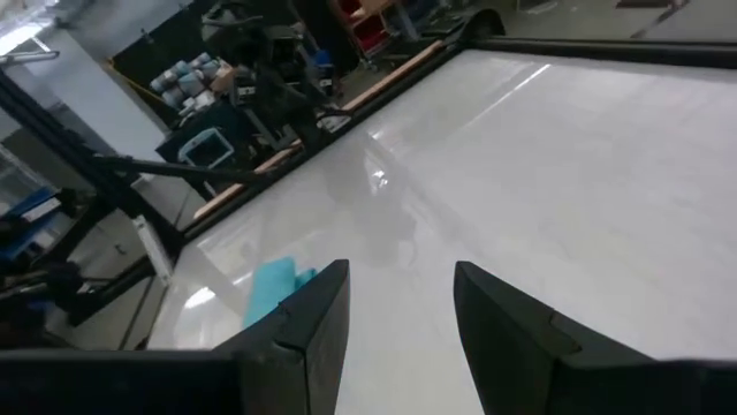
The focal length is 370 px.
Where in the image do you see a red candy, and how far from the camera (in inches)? This image doesn't seem to have a red candy in it.
